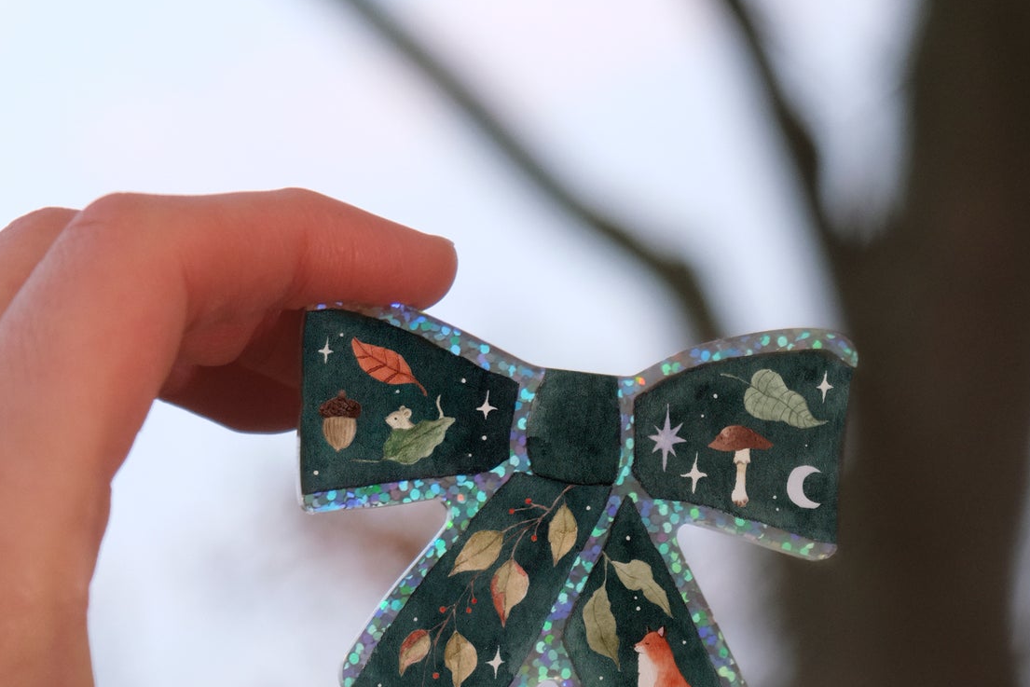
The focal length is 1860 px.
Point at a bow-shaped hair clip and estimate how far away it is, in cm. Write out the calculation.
Position in the image: (564, 532)
Edges: (306, 504), (834, 537)
Size in pixels = √((834 - 306)² + (537 - 504)²) = 529 px
True size ≈ 7.5 cm
Depth = focal length × true size / size in pixels = 1860 × 7.5 / 529 = 26.4 cm
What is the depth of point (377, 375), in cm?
25.6
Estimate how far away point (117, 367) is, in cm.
23.1
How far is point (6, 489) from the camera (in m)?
0.222
